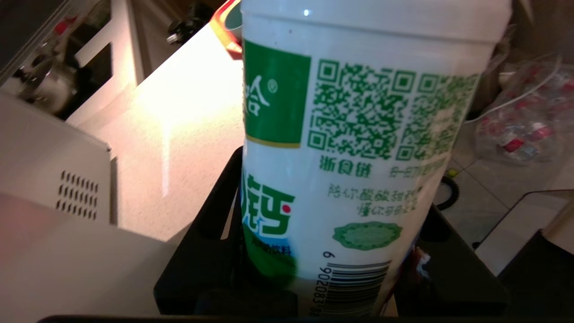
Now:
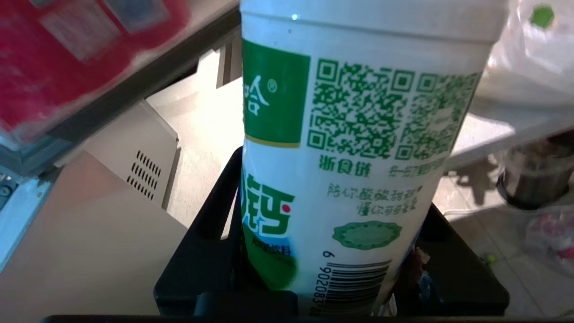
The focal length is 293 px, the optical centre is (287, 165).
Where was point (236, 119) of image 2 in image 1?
[166, 109]
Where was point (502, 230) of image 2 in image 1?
[455, 144]
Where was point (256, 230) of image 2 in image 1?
on the gripper
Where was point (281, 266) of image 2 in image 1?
on the gripper
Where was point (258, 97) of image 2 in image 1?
on the gripper
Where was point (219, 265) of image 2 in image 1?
on the gripper
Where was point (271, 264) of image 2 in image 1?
on the gripper
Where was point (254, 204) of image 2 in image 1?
on the gripper
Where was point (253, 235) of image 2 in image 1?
on the gripper
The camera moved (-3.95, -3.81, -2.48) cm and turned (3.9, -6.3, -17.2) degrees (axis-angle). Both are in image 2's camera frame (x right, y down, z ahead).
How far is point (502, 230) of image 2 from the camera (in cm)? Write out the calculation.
Match in image 1: (455, 144)
Lens distortion: small
Without the rotation = (455, 144) rotated by (-3.9, 6.3, 17.2) degrees = (497, 222)
Disparity in y = 222 - 230 = -8 px, too small to triangulate
Estimated depth: about 108.2 cm
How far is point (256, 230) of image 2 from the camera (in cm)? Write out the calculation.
Match in image 1: it moves with the camera, so can't triangulate
Estimated depth: about 7.1 cm
